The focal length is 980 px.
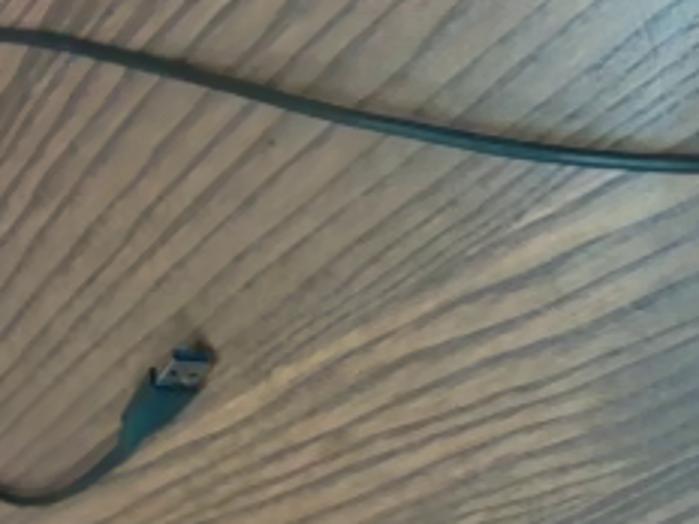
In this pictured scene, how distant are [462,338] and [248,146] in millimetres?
78

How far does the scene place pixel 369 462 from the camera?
0.288 m

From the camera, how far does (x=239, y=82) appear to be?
27.1cm

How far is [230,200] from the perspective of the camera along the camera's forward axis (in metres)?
0.286

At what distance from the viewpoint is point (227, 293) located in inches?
11.71

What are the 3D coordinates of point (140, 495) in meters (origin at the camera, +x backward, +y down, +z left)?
(-0.346, 0.080, 0.069)

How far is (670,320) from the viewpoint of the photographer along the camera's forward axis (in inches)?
8.86

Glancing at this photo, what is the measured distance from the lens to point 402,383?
0.273 meters

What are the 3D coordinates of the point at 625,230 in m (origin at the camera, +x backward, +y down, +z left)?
(-0.225, -0.008, -0.065)

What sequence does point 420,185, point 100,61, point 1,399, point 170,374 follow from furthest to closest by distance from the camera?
point 1,399
point 170,374
point 100,61
point 420,185

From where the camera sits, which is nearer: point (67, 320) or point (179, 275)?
point (179, 275)

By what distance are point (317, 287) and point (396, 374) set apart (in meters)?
0.033

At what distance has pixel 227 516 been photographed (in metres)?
0.327

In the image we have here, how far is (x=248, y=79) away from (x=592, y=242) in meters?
0.101

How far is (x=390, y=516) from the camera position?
11.43 inches

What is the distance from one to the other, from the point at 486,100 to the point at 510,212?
27 mm

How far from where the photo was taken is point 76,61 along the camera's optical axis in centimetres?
30.0

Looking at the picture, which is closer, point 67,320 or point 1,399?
point 67,320

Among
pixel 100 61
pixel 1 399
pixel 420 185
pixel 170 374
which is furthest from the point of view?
pixel 1 399

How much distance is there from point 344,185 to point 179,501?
135 millimetres

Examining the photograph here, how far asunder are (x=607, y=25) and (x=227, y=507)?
0.649ft

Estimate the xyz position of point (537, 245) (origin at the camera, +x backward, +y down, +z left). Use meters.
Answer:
(-0.239, -0.004, -0.047)

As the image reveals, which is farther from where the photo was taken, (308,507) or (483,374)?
(308,507)
